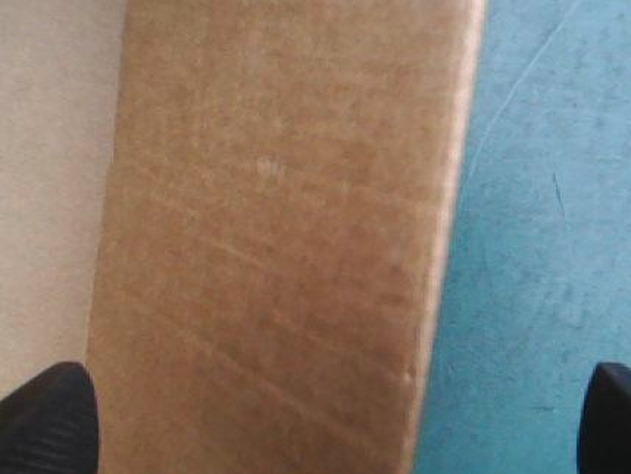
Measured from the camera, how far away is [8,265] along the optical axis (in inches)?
8.73

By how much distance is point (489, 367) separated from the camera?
21.8 cm

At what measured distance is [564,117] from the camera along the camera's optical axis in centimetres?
20.7

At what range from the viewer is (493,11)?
8.05 inches

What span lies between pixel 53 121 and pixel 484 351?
145 millimetres

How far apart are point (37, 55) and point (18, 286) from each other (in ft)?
0.226

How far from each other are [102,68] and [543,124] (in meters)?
0.129

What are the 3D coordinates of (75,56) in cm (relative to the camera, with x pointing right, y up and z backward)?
(-7.0, 5.3, -21.3)

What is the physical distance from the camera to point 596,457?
0.115m

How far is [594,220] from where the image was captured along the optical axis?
210 millimetres

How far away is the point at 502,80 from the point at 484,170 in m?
0.026

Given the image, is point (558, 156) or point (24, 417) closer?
point (24, 417)

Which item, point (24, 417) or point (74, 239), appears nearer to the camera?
point (24, 417)

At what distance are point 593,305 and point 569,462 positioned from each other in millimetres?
48

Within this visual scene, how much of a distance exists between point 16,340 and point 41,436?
0.133m

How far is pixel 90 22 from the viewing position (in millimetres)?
212

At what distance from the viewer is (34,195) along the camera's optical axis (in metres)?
0.219

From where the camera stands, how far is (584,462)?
12.0cm

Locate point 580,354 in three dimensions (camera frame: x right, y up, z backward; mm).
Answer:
(78, -35, -215)

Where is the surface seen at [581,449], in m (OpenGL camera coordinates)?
(0.044, -0.035, -0.122)

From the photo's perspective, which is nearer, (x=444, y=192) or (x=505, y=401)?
(x=444, y=192)
